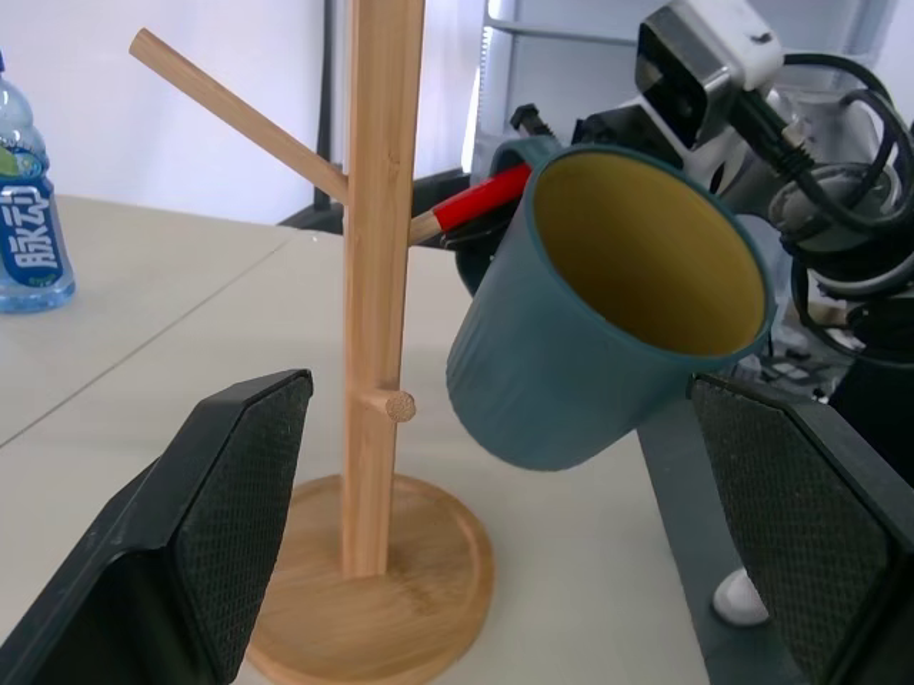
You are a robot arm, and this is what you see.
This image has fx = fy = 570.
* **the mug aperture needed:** 83 millimetres.
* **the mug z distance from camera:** 150 millimetres.
